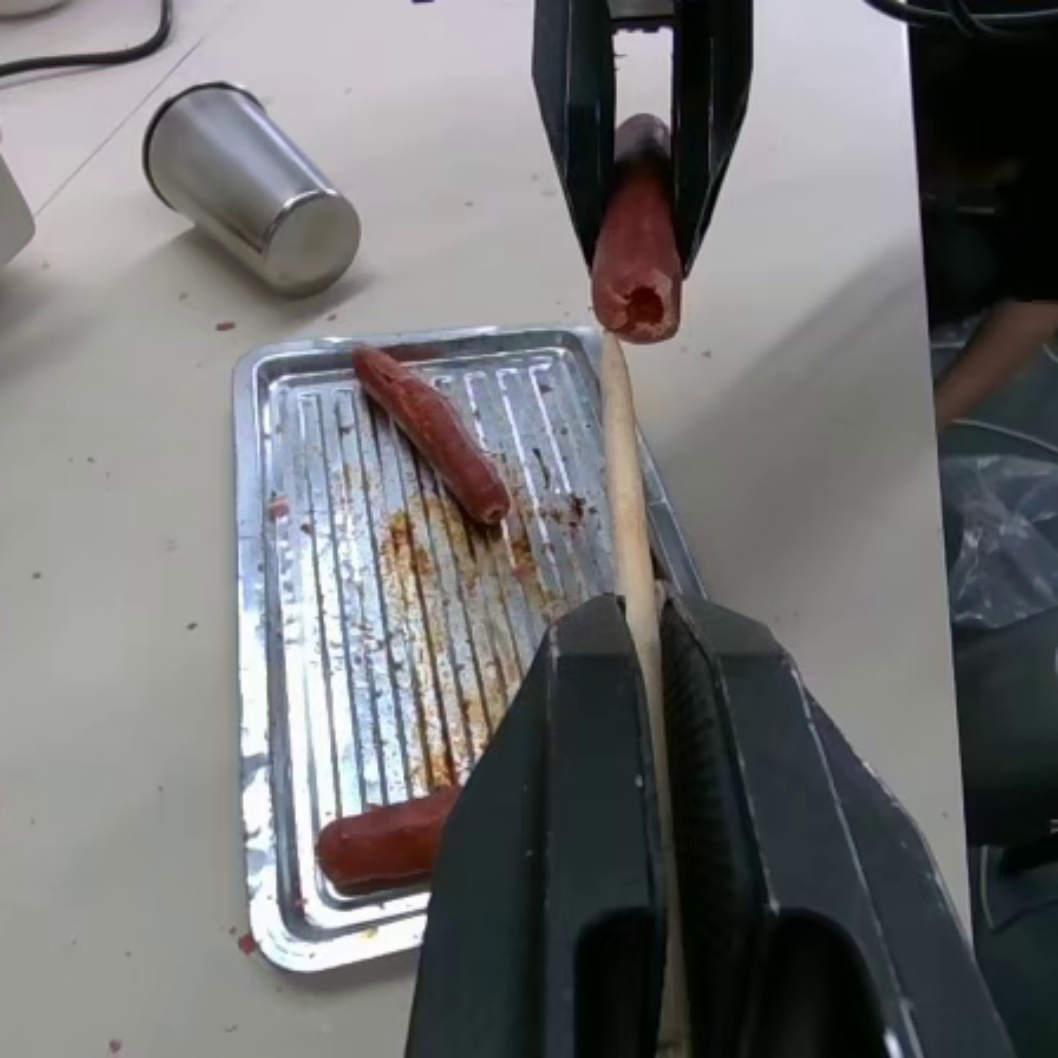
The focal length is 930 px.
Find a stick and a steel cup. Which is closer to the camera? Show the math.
Stick: at (624, 482), depth ≈ 12.1 cm
Steel cup: at (249, 190), depth ≈ 35.7 cm
Comparison: 12.1 < 35.7
Closer: stick
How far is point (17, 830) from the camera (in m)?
0.245
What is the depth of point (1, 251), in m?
0.356
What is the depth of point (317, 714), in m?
0.257
